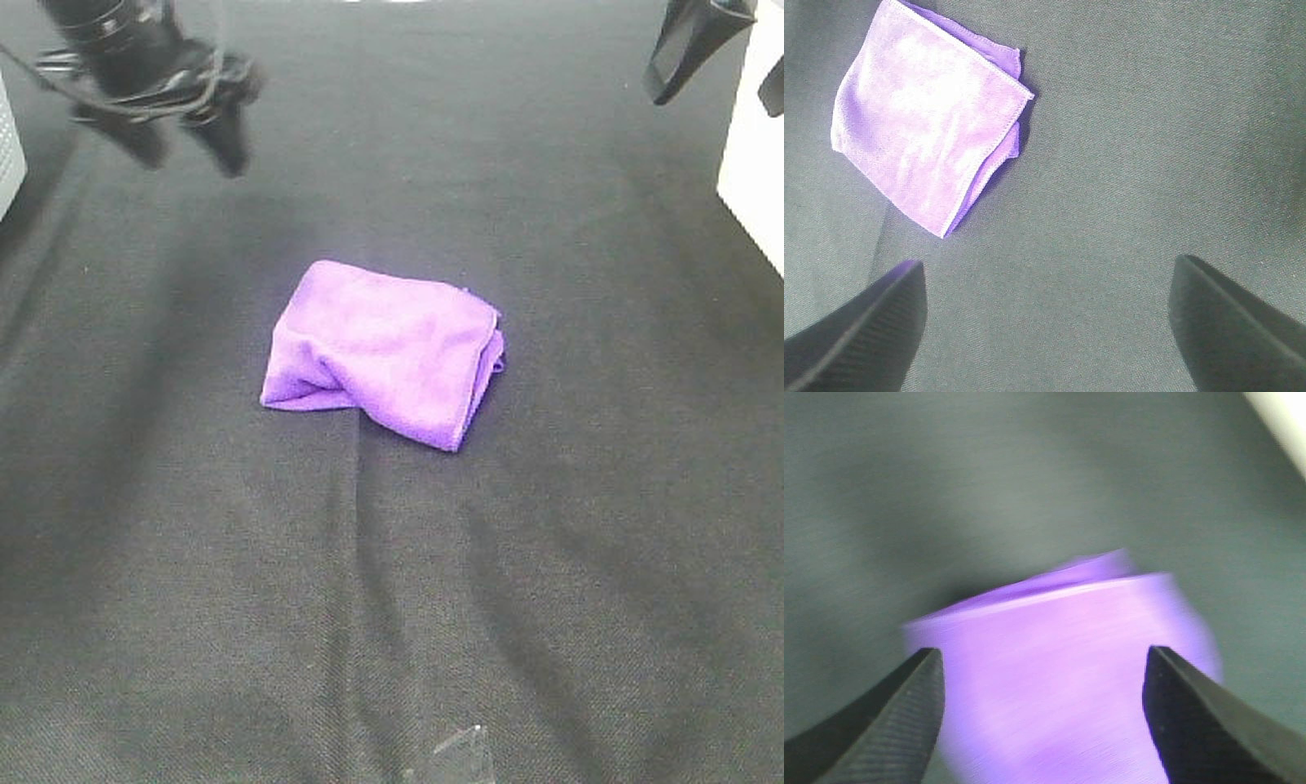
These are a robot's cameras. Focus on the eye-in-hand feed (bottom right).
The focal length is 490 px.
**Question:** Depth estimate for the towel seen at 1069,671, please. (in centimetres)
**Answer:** 24 centimetres

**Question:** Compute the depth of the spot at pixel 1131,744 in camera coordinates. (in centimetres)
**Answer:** 24 centimetres

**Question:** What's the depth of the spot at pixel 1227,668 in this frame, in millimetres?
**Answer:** 263 millimetres

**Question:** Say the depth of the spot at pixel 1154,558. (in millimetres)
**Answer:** 256 millimetres

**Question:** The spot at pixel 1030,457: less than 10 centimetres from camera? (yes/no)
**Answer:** No

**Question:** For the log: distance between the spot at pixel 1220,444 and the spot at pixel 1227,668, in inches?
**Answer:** 5 inches

